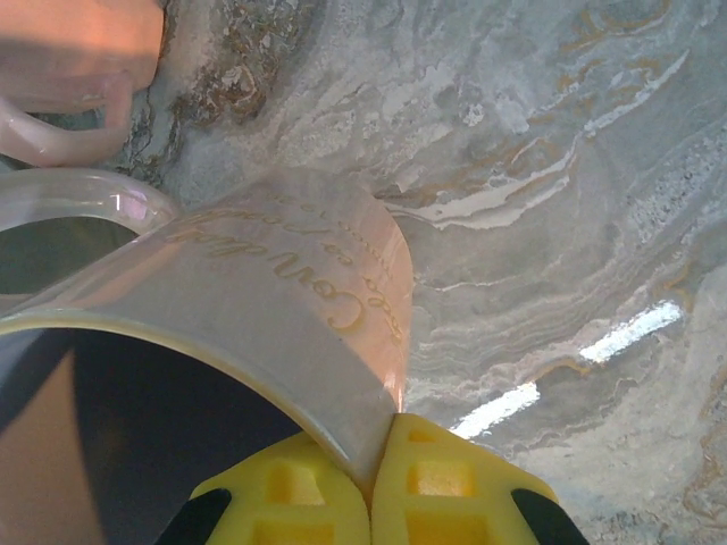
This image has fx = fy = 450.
### Find the distance between the point at column 244, row 42 and the camera. Answer in a sentence.
The camera is 20.1 centimeters from the point at column 244, row 42.

### Give me the range from the camera to the pink mug near column 226, row 307. Answer in a sentence.
I'd say 7.6 centimeters.

### Give me the direct distance from the point at column 114, row 36 to the pink mug near column 226, row 307. Tell me briefly.
Somewhere around 15.5 centimeters.

### I need to know: is the point at column 479, row 433 over 10 centimeters from the camera? Return a boolean.
True

### Estimate how far from the lens the point at column 459, row 237 is. Tell me briefly.
Somewhere near 19.6 centimeters.

